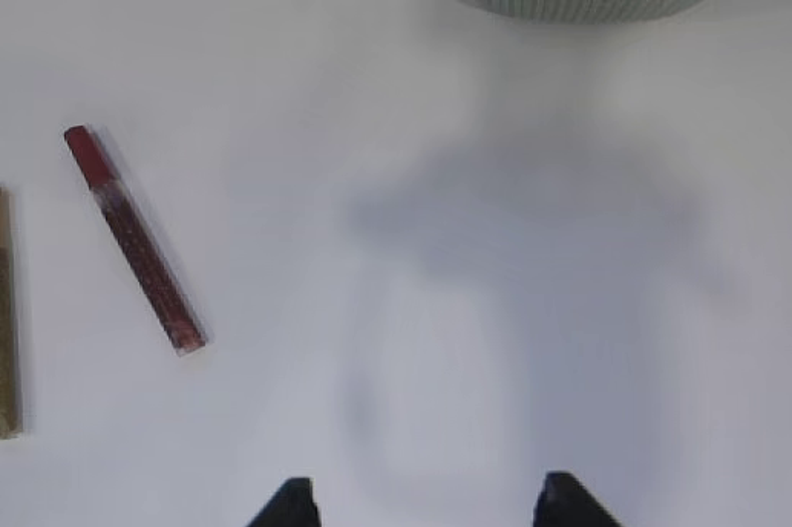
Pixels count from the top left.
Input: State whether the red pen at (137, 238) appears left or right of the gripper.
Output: Left.
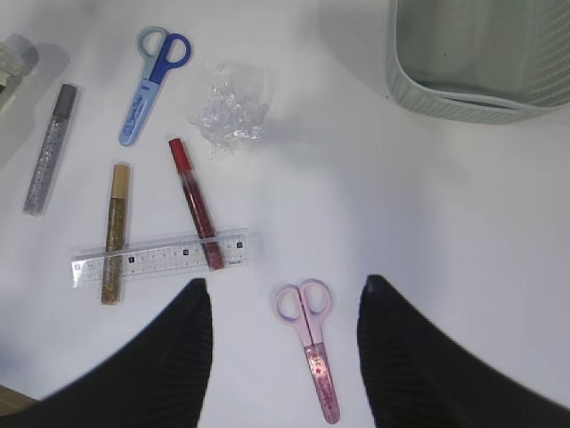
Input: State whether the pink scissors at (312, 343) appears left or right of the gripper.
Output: Right.
